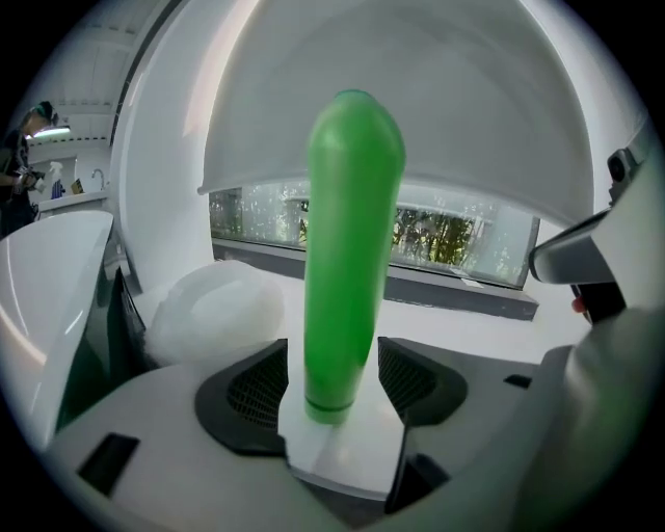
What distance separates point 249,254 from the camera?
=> It's roughly 38.3cm from the lens.
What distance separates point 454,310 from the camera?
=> It's roughly 25.9cm from the lens.
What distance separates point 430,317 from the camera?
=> It's roughly 24.6cm from the lens.
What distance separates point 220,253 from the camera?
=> It's roughly 41.8cm from the lens.
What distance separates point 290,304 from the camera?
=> It's roughly 26.2cm from the lens.
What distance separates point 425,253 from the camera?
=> It's roughly 39.7cm from the lens.
